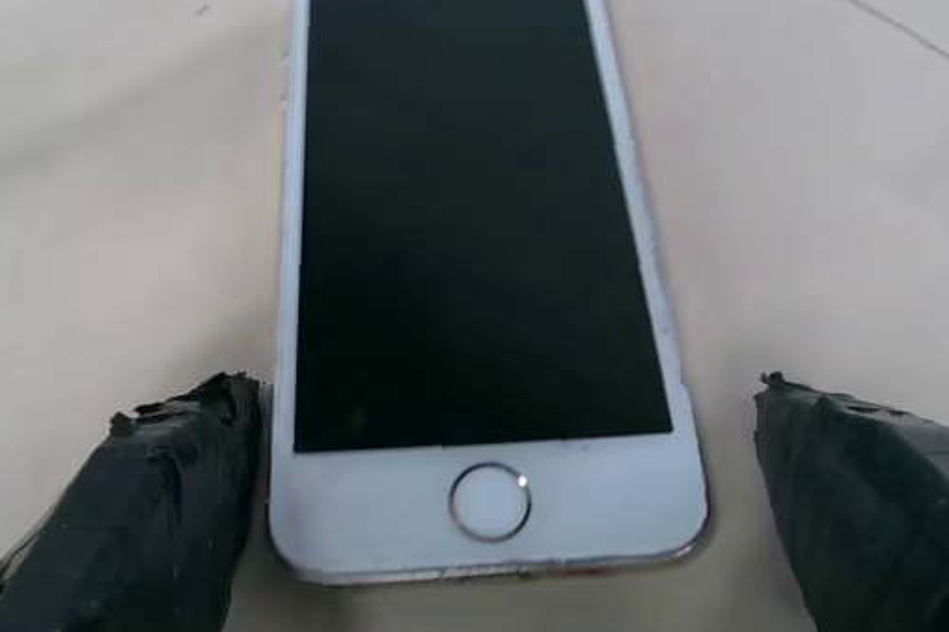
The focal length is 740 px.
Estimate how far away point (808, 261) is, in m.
0.115
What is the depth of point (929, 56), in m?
0.138
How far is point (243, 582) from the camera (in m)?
0.094
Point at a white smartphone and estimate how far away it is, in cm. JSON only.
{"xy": [481, 411], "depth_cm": 9.7}
